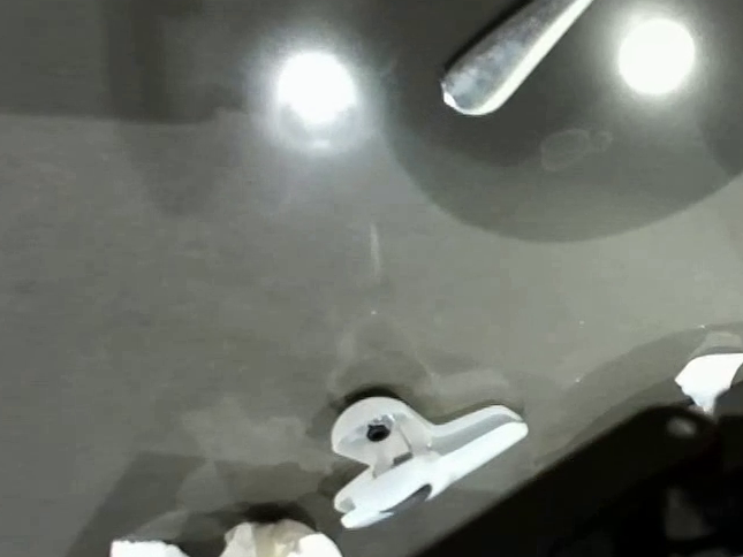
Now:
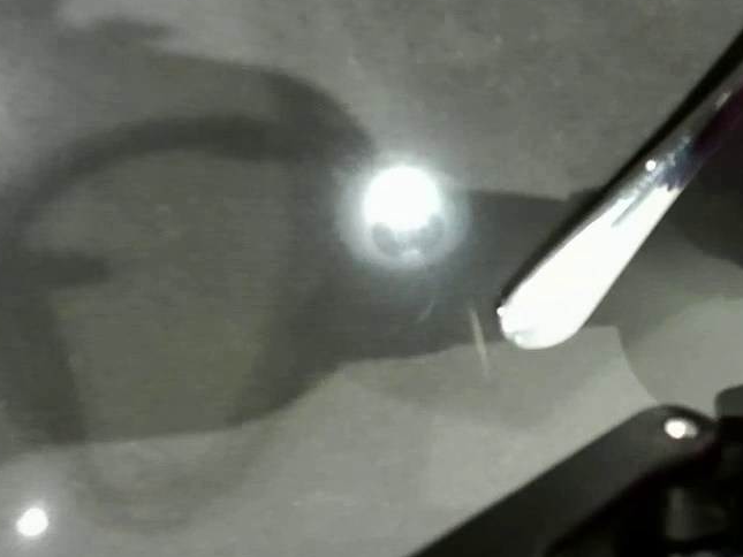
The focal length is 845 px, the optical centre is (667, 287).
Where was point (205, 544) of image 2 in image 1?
[188, 237]
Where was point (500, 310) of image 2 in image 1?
[443, 81]
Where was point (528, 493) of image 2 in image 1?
on the gripper
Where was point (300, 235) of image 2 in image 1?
out of view
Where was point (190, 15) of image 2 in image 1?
out of view
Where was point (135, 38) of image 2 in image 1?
out of view
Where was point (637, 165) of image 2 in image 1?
out of view
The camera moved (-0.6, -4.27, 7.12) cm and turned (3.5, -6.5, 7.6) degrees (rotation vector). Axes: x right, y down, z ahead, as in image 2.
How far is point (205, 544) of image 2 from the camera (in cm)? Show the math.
Same point in image 1: (188, 237)
Lens distortion: small
Corrected for the turn = (188, 237) rotated by (-3.5, 6.5, -7.6) degrees = (308, 344)
Shift in y = 344 − 544 = -200 px
Pixels from centre = 344 − 287 = 57 px
Depth = (focal length × move down − pixels from centre × move ahead) ÷ shift = (845 × (-4.27) − 57 × 7.12) ÷ (-200) = (-3608.15 − 405.84) ÷ (-200) = -4013.99 ÷ (-200) = 20.1 cm
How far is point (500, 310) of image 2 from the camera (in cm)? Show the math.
Same point in image 1: (443, 81)
Lens distortion: small
Corrected for the turn = (443, 81) rotated by (-3.5, 6.5, -7.6) degrees = (524, 163)
Shift in y = 163 − 310 = -147 px
Pixels from centre = 163 − 287 = -124 px
Depth = (focal length × move down − pixels from centre × move ahead) ÷ shift = (845 × (-4.27) − (-124) × 7.12) ÷ (-147) = (-3608.15 − (-882.88)) ÷ (-147) = -2725.27 ÷ (-147) = 18.5 cm
